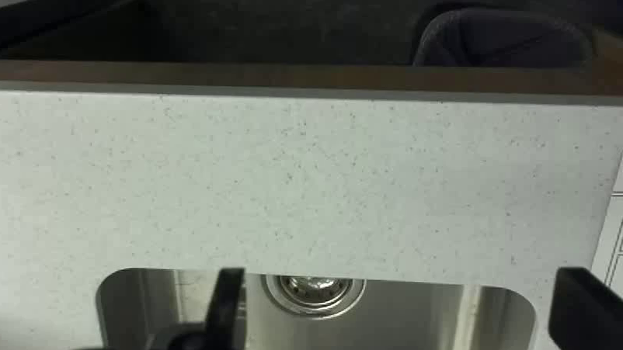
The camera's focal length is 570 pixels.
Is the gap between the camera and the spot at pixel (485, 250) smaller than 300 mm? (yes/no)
No
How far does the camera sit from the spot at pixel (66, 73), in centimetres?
45.5 cm
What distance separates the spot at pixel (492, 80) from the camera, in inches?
17.6 in
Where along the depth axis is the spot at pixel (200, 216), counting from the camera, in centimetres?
45.2 cm
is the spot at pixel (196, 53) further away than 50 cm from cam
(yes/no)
Yes
